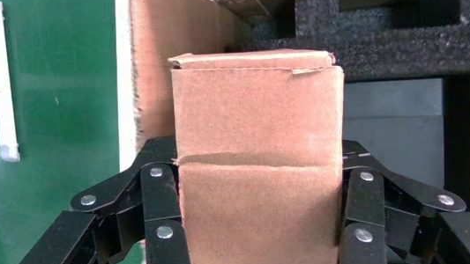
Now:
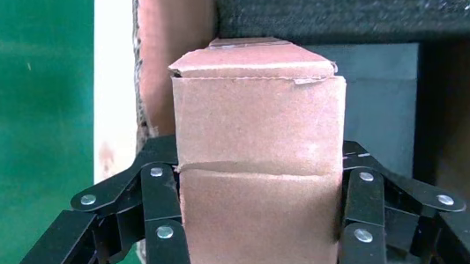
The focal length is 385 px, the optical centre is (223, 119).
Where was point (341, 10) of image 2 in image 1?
[356, 52]
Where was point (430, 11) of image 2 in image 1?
[452, 50]
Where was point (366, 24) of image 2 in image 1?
[383, 66]
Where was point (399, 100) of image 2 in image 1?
[425, 136]
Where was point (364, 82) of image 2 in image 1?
[387, 119]
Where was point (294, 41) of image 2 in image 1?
hidden
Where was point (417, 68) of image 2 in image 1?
[442, 104]
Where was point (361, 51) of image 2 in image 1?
[382, 87]
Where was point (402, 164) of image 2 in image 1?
hidden
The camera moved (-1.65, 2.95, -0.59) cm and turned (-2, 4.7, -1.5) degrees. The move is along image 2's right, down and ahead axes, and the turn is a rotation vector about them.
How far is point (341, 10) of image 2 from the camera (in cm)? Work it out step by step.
Match in image 1: (356, 52)
Lens distortion: small
Corrected for the turn = (356, 52) rotated by (2, -4.7, 1.5) degrees = (324, 43)
Shift in y = 43 - 10 = 33 px
Pixels from centre = 43 - 119 = -76 px
Depth = (focal length × move down - pixels from centre × move ahead) / shift = (385 × 2.95 - (-76) × (-0.59)) / 33 = (1135.75 - 44.84) / 33 = 1090.91 / 33 = 33.1 cm
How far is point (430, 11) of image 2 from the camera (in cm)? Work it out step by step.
Match in image 1: (452, 50)
Lens distortion: small
Corrected for the turn = (452, 50) rotated by (2, -4.7, 1.5) degrees = (414, 45)
Shift in y = 45 - 11 = 34 px
Pixels from centre = 45 - 119 = -74 px
Depth = (focal length × move down - pixels from centre × move ahead) / shift = (385 × 2.95 - (-74) × (-0.59)) / 34 = (1135.75 - 43.66) / 34 = 1092.09 / 34 = 32.1 cm
